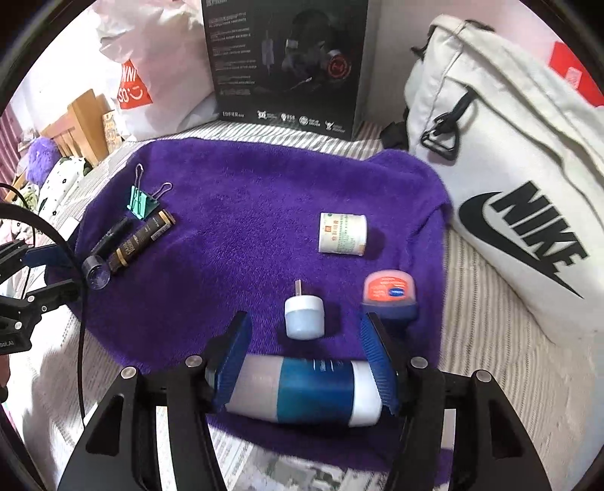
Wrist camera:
If depth is the z coordinate along the optical axis, pointing away from the lens, is the depth of the white jar lower than that of the bottle at 302,391?
=> No.
Towing the white jar and the bottle at 302,391 away from the lens together, is the white jar the trailing one?
=> No.
